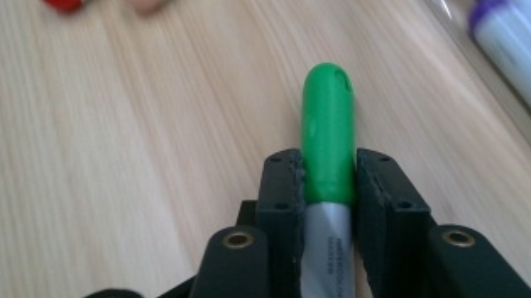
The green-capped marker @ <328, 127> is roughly 0.013 m across.
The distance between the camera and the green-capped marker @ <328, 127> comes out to 0.094 m.
